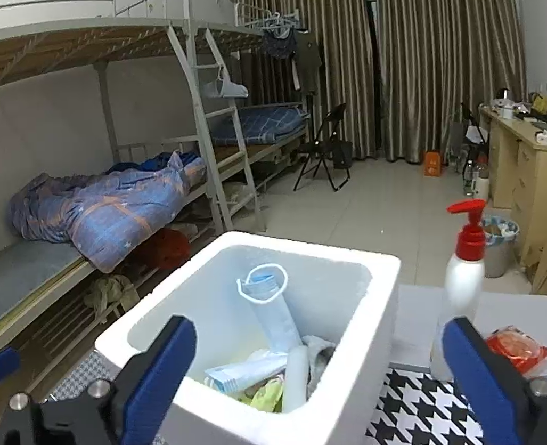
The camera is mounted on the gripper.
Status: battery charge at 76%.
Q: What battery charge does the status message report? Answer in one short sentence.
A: The battery charge is 76%.
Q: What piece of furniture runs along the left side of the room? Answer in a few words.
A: A metal bunk bed
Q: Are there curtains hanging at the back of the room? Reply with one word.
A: Yes
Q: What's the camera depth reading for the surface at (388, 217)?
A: 90.3 inches
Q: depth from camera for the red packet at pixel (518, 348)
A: 10.5 inches
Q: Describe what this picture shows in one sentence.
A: A dormitory-style room is seen behind a white foam box holding a face mask and other small items, with dark blue gripper fingers at the lower edges of the view.
